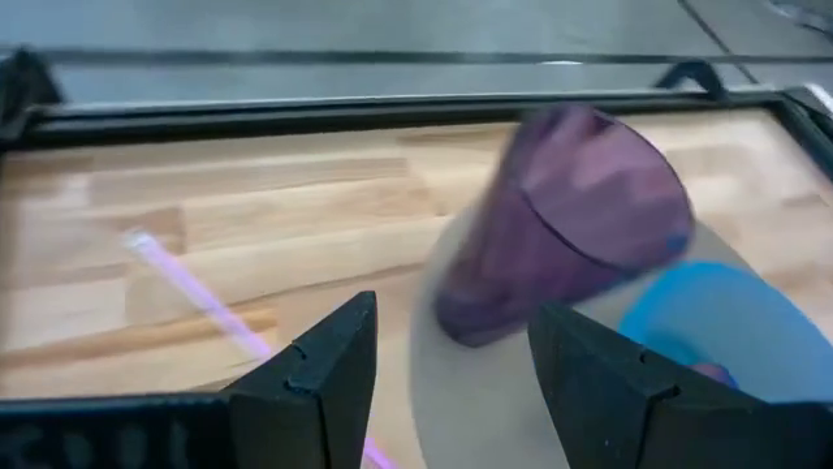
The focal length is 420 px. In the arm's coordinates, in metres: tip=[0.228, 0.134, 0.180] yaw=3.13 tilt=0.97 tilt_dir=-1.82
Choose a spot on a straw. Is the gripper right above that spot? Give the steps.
Straw: pixel (139, 241)
Going straight down, the gripper lands at: (341, 424)
Gap right in the picture ≈ -0.136 m
Gap up in the picture ≈ 0.095 m
Picture right, in the arm's axes = (cos(yaw), sin(yaw)) = (cos(3.13), sin(3.13)) = (-1.000, 0.012)
Picture up, in the arm's axes = (-sin(yaw), cos(yaw)) = (-0.012, -1.000)
Move = gap right × picture right + gap up × picture up = -0.136 × (-1.000, 0.012) + 0.095 × (-0.012, -1.000) = (0.135, -0.097) m
Target = tip + move = (0.228, 0.134) + (0.135, -0.097) = (0.363, 0.037) m
Length of the move = √(0.135² + (-0.097)²) = 0.166 m
Lined up (within 0.02 m)? 0.166 ≥ 0.02, so no
